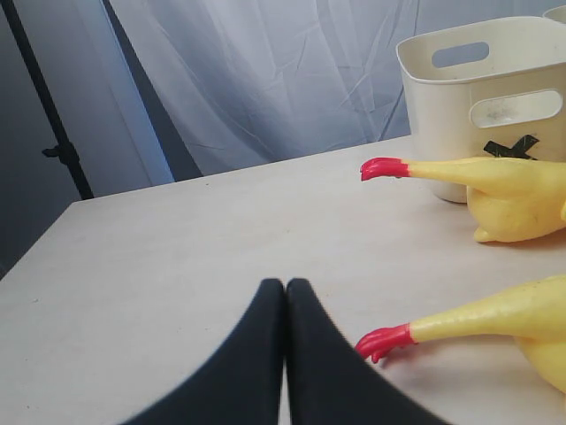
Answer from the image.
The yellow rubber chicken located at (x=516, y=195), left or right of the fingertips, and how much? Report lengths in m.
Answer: Should be 0.201 m right.
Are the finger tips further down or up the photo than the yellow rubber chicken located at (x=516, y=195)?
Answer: In the photo, the finger tips appear further down.
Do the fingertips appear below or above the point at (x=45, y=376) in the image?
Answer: The fingertips appear above the point at (x=45, y=376) in the image.
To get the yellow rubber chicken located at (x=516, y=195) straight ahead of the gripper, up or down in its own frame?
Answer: Shift down.
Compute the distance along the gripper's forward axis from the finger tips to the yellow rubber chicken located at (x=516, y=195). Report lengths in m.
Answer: Looks like 0.255 m.
